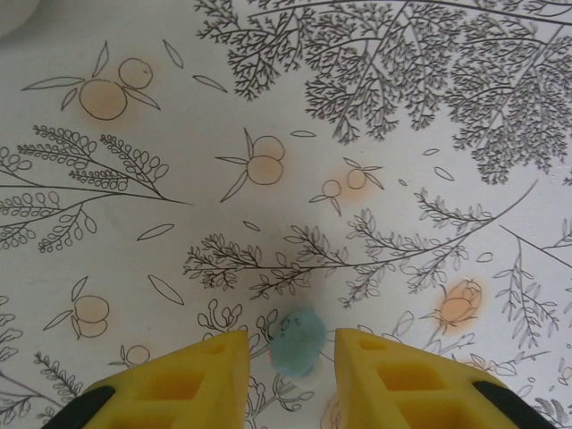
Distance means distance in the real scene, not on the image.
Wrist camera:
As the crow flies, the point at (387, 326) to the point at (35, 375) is 115 millimetres.
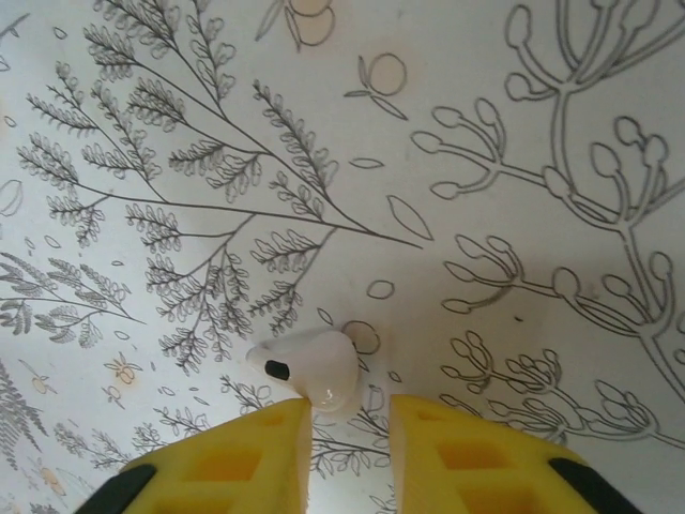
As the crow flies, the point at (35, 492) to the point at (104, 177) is 214 millimetres.
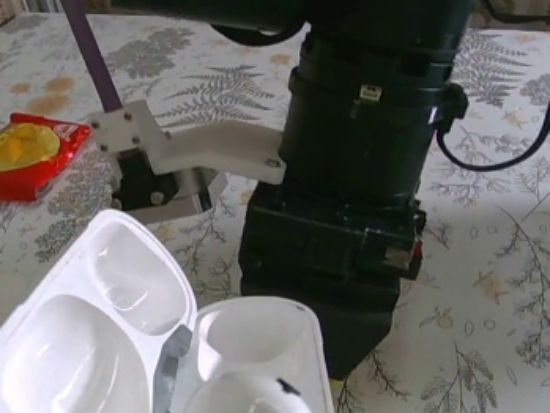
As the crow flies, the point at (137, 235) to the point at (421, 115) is 150 millimetres.
